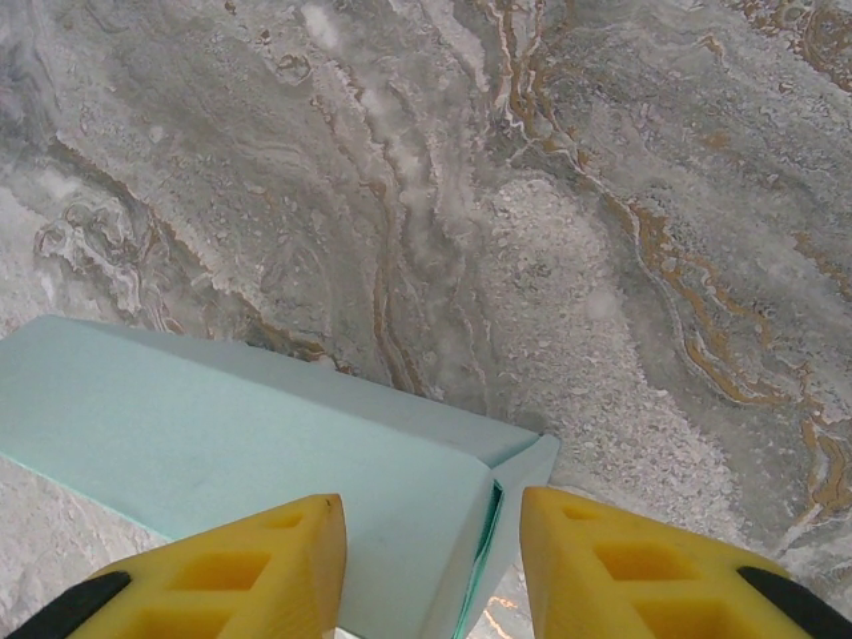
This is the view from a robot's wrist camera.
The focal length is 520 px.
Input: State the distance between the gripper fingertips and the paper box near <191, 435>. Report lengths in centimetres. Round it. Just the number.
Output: 7
